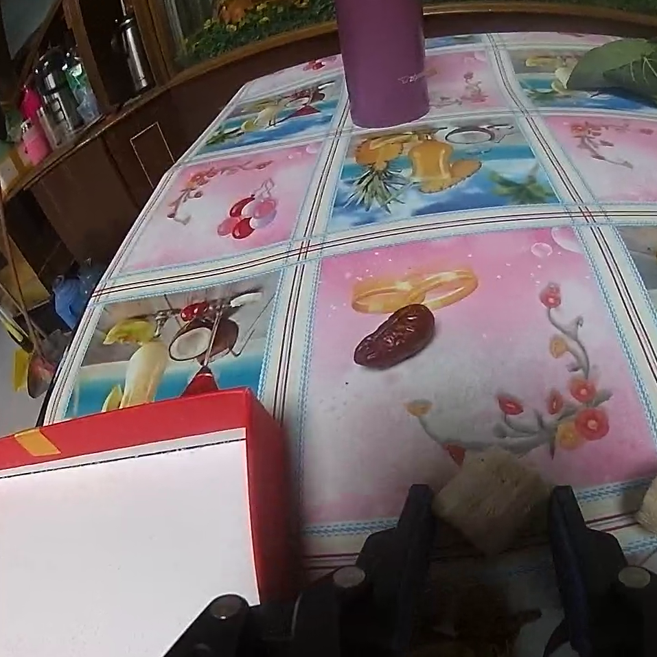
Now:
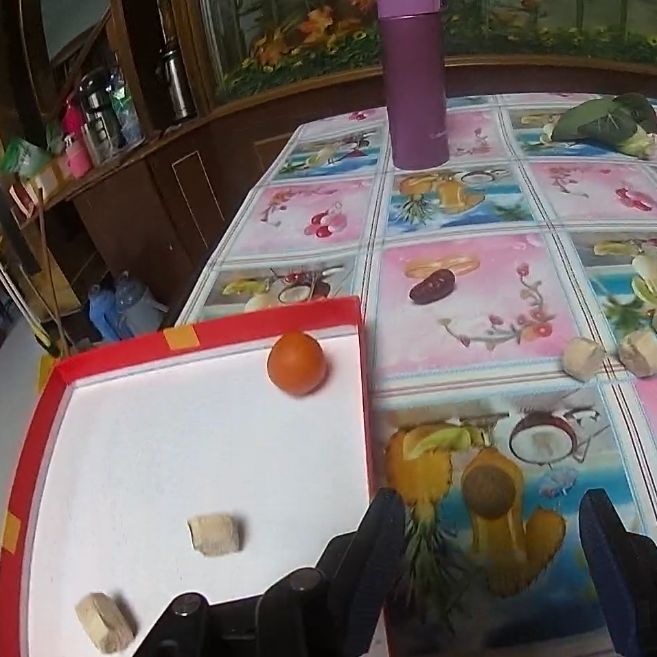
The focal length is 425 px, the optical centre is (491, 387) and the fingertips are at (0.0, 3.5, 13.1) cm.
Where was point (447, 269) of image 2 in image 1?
[419, 301]
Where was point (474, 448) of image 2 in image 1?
out of view
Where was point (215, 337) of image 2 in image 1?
[72, 443]
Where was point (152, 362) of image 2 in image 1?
[19, 467]
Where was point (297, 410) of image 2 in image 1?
[180, 576]
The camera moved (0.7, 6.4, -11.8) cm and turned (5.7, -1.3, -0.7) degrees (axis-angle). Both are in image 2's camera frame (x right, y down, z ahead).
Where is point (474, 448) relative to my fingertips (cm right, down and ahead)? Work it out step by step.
Match in image 1: out of view, so can't triangulate
Estimated depth ~ 21.1 cm
Right of the camera = (x - centre x) * depth / focal length = (474 - 491) * 21.1 / 425 = -0.8 cm
Down from the camera = (y - centre y) * depth / focal length = (448 - 387) * 21.1 / 425 = 3.0 cm
From the fingertips = (right, down, depth) - fingertips = (-0.8, 3.0, 21.1) - (0.0, 3.5, 13.1) = (-0.8, -0.5, 8.0) cm
Between the fingers? no
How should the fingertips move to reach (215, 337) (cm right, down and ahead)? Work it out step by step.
Match in image 1: (72, 443)
Lens distortion: too large to triangulate
Estimated depth ~ 22.6 cm
Right of the camera ~ -17.5 cm
Down from the camera ~ -3.2 cm
From the fingertips = (right, down, depth) - fingertips = (-17.5, -3.2, 22.6) - (0.0, 3.5, 13.1) = (-17.5, -6.7, 9.5) cm
Between the fingers? no
